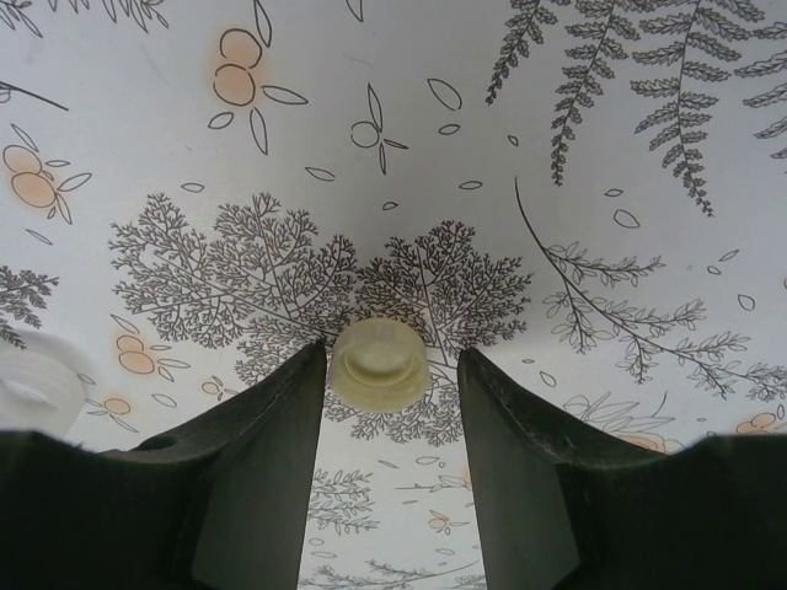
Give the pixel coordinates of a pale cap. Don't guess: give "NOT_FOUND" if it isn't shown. (379,360)
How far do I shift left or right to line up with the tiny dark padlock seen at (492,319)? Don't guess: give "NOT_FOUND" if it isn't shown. NOT_FOUND
